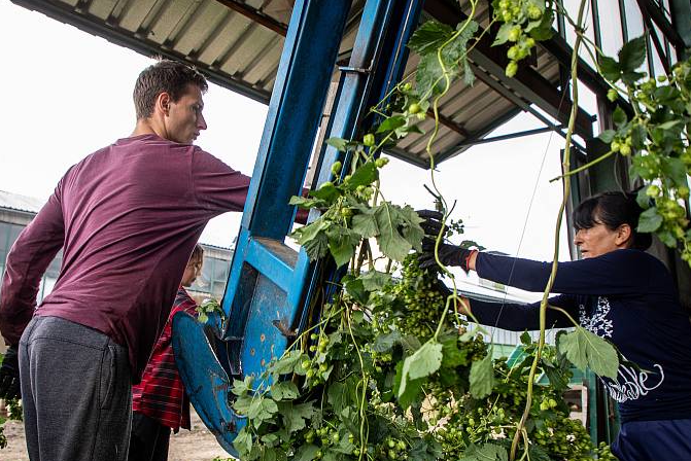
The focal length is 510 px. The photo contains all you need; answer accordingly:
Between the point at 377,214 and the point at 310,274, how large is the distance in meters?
0.29

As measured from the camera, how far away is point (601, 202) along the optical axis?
2.24 metres

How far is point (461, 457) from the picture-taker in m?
1.26

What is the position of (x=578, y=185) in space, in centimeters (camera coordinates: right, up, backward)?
(281, 54, -624)

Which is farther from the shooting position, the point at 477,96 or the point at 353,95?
the point at 477,96

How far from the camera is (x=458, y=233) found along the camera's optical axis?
6.67ft

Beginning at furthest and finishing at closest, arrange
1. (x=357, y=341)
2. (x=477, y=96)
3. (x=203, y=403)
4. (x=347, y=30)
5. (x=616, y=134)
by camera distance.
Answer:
(x=477, y=96) → (x=347, y=30) → (x=203, y=403) → (x=357, y=341) → (x=616, y=134)

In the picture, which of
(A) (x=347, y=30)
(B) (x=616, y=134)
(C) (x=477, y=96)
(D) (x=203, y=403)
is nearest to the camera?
(B) (x=616, y=134)

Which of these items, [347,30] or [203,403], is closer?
[203,403]

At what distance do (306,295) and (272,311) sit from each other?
0.87 ft

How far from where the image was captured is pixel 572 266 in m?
1.90

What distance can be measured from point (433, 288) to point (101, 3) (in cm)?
368

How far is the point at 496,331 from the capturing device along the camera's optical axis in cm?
1428

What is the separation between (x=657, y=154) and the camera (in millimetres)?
819

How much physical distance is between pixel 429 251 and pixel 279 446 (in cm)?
86

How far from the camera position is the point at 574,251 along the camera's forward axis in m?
6.08

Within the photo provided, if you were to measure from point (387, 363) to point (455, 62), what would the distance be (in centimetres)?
85

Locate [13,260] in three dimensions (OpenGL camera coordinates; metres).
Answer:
(-1.24, -0.11, -1.84)

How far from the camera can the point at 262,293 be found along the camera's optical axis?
1717 millimetres

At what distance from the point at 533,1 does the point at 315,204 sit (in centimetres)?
67

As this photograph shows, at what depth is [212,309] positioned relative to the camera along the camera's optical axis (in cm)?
174

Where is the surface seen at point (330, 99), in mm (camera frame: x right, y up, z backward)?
(-51, 425, -1646)

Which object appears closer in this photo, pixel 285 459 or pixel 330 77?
pixel 285 459
